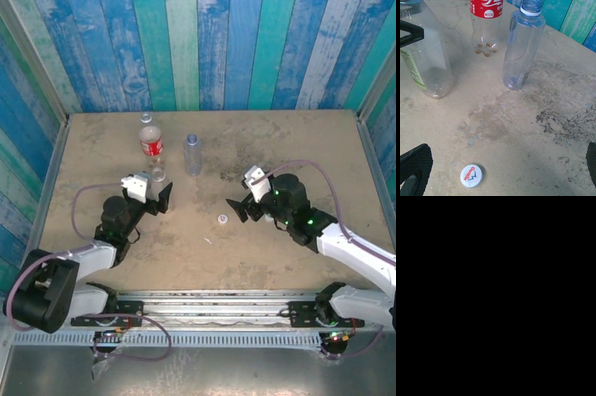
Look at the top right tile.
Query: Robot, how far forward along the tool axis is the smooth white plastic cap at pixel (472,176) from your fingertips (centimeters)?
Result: 8.5 centimeters
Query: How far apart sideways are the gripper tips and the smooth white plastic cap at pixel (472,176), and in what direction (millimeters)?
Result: 54 millimeters to the left
